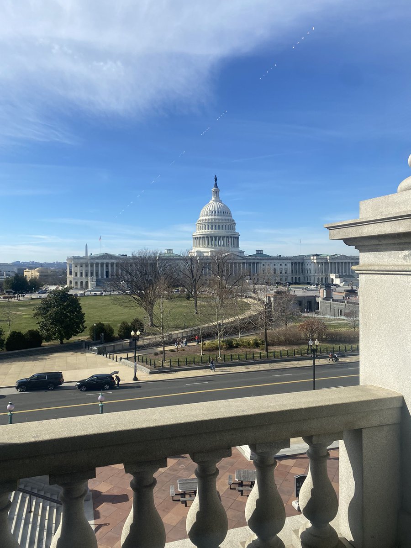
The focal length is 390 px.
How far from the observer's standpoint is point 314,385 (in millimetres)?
21562

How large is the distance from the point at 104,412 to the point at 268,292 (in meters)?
27.8

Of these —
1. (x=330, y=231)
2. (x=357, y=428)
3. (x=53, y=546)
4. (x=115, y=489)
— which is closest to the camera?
(x=53, y=546)

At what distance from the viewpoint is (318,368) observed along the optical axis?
99.7 ft

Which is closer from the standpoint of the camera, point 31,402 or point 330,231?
point 330,231

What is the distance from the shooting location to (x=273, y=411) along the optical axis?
8.70 feet

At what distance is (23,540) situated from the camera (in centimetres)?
977

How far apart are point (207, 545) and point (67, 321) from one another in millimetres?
41231

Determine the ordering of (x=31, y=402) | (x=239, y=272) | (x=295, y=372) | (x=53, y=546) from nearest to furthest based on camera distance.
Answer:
(x=53, y=546) → (x=31, y=402) → (x=295, y=372) → (x=239, y=272)

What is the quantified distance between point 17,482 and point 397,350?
2725 mm

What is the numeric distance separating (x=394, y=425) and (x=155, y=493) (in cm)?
1018

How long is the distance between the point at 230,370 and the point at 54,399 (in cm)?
1304

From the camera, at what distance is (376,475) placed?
298 centimetres

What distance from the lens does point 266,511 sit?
8.93ft

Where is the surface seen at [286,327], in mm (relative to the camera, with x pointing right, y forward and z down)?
(8434, 41000, 5615)

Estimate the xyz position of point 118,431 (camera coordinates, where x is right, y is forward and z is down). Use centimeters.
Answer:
(-52, 235, 95)

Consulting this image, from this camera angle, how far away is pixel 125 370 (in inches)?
1256

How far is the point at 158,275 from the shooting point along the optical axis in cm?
5922

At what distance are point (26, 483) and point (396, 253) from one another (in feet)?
43.5

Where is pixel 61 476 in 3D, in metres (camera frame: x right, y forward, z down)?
(-0.84, 2.29, 1.18)

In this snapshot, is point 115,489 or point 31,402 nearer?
point 115,489

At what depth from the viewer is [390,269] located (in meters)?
3.05

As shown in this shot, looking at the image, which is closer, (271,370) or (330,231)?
(330,231)
